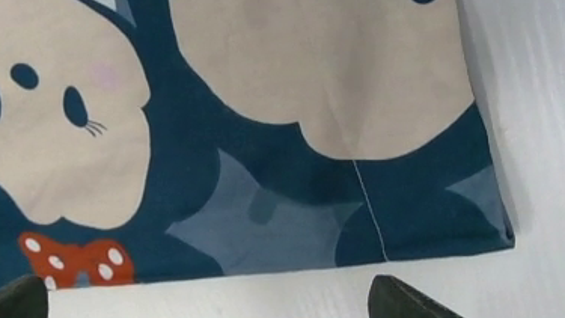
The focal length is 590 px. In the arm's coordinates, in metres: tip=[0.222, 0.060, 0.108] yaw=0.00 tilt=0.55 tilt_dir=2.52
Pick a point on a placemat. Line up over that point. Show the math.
Placemat: pixel (192, 61)
Going straight down, the gripper lands at: (323, 133)
Error right in the image ≈ -0.055 m
Error up in the image ≈ 0.019 m
Image right, in the arm's axes = (cos(yaw), sin(yaw)) = (cos(0.00), sin(0.00)) = (1.000, 0.000)
Image up, in the arm's axes = (-sin(yaw), cos(yaw)) = (0.000, 1.000)
Move = error right · image right + error up · image up = -0.055 · (1.000, 0.000) + 0.019 · (0.000, 1.000) = (-0.055, 0.019) m
Goal = tip + move = (0.222, 0.060) + (-0.055, 0.019) = (0.167, 0.079) m
Length of the move = √((-0.055)² + 0.019²) = 0.058 m
Lined up before the move (within 0.02 m)? 0.058 ≥ 0.02, so no
